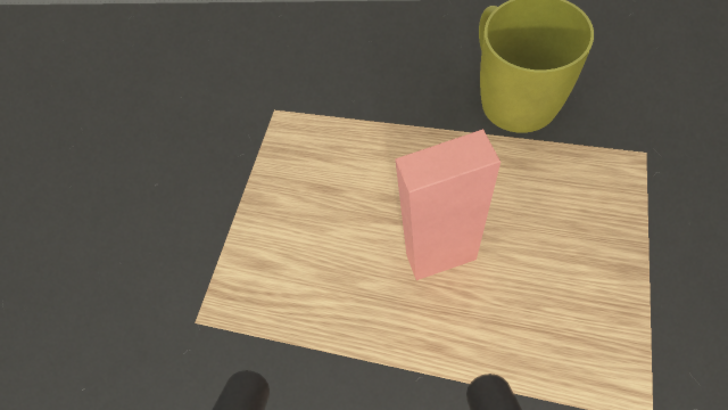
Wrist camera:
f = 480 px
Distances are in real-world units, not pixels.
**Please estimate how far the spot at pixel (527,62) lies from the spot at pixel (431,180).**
29.8 centimeters

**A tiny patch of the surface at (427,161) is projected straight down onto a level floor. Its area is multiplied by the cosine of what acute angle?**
0°

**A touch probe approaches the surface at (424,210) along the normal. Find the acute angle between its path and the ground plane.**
0°

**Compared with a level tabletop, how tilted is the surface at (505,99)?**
87°

